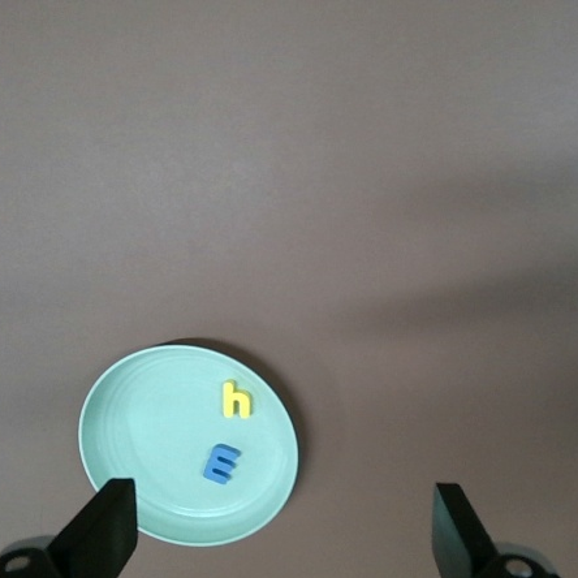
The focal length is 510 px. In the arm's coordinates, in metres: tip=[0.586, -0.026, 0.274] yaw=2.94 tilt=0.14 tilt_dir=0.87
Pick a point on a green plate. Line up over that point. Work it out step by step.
Green plate: at (143, 444)
Spot straight below the gripper: (328, 320)
Error right in the image ≈ -0.177 m
Error up in the image ≈ -0.120 m
Image right, in the arm's axes = (cos(yaw), sin(yaw)) = (cos(2.94), sin(2.94)) = (-0.980, 0.200)
Image up, in the arm's axes = (-sin(yaw), cos(yaw)) = (-0.200, -0.980)
Move = error right · image right + error up · image up = -0.177 · (-0.980, 0.200) + (-0.120) · (-0.200, -0.980) = (0.197, 0.082) m
Target = tip + move = (0.586, -0.026) + (0.197, 0.082) = (0.783, 0.056) m
Distance to move = √(0.197² + 0.082²) = 0.213 m
Already lined up (within 0.02 m)? 0.213 ≥ 0.02, so no
